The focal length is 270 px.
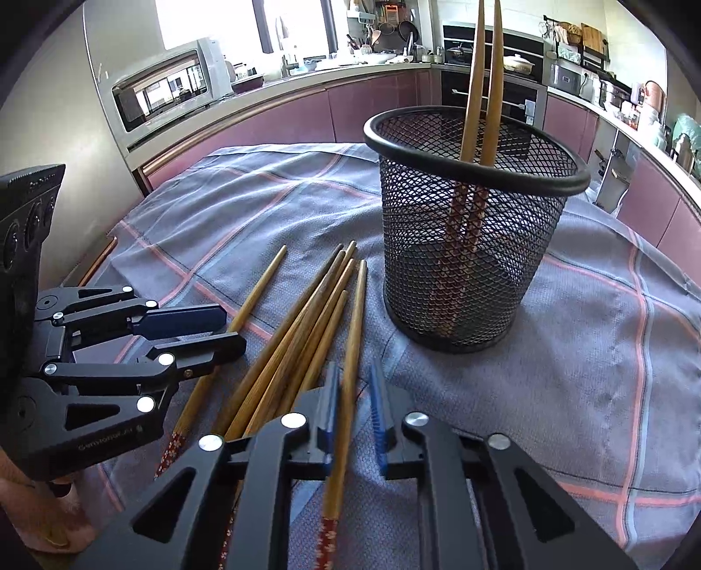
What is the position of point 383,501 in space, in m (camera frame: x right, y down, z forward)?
(0.013, 0.082, 0.089)

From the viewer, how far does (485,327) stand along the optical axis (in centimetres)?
11.2

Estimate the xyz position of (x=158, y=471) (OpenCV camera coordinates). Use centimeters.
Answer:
(-10.6, 9.2, 9.6)

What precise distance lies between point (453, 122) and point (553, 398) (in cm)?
14.7

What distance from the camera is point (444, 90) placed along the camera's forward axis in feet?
4.90

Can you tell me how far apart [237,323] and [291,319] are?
0.04 metres

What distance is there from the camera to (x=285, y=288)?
16.7 centimetres

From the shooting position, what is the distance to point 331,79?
74.6cm

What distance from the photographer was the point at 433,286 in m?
0.10

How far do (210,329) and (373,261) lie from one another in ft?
0.37

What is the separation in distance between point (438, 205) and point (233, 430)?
4.99 inches

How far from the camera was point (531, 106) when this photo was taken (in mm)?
1206

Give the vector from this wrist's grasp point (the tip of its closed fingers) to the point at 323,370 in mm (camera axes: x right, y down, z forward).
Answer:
(-15, -4, 1)

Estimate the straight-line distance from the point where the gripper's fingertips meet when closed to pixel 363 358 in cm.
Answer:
1.1

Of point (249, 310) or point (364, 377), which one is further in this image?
point (249, 310)

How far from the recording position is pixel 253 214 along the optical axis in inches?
8.93

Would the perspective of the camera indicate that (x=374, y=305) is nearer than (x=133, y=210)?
Yes

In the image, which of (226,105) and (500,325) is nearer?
(500,325)

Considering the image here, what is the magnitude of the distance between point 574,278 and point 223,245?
0.27 meters

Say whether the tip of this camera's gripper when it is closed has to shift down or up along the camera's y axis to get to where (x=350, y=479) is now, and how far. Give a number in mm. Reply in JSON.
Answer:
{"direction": "down", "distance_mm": 38}

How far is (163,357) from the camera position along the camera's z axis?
0.10m

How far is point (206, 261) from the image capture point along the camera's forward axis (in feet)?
0.64

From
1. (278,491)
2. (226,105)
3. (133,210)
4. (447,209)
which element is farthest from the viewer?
(226,105)

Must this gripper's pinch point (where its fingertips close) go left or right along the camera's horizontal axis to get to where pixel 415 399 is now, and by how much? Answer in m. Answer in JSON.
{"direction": "right", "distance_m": 0.028}

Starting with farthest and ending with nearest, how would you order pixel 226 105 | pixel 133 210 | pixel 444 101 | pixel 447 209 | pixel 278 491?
pixel 444 101 → pixel 226 105 → pixel 133 210 → pixel 447 209 → pixel 278 491

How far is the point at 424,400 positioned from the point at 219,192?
0.30 m

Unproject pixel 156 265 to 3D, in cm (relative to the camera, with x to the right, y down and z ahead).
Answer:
(-18.6, -3.7, 20.5)
